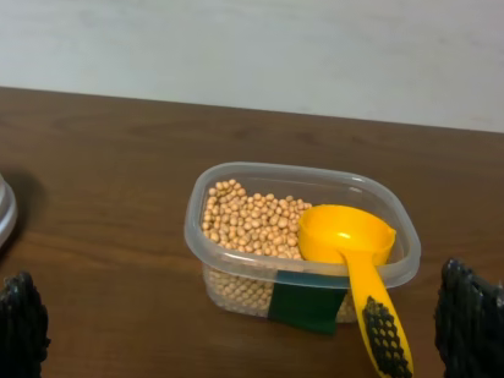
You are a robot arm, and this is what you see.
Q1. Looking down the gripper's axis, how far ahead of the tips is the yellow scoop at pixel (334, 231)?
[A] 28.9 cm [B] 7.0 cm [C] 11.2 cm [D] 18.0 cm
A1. [D] 18.0 cm

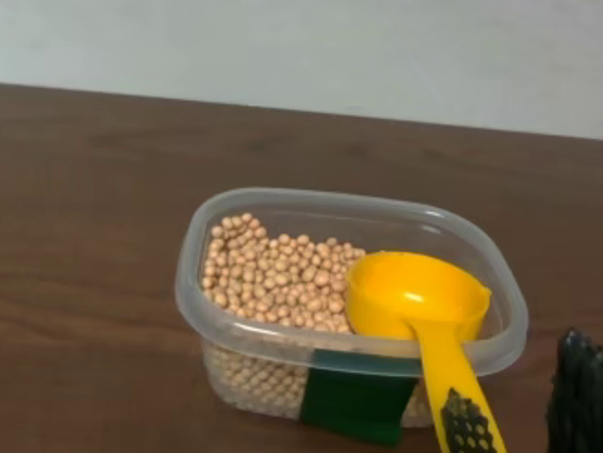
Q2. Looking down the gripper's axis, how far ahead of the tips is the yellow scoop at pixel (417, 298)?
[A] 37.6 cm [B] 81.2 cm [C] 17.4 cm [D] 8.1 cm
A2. [C] 17.4 cm

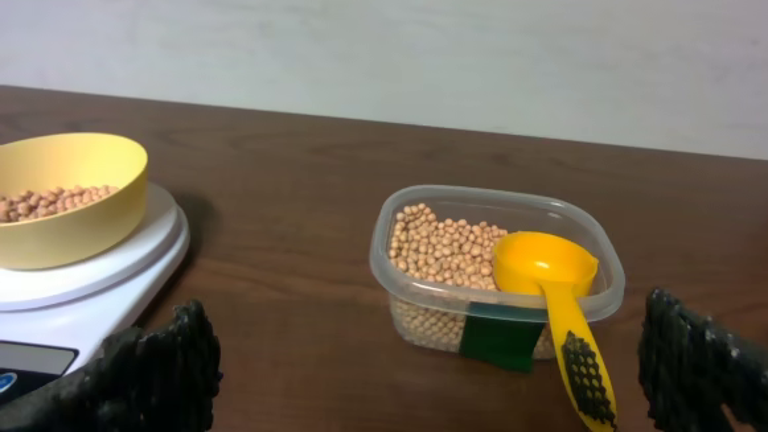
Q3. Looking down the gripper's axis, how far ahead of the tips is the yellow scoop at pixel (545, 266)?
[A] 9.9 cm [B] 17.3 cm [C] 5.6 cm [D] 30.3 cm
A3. [B] 17.3 cm

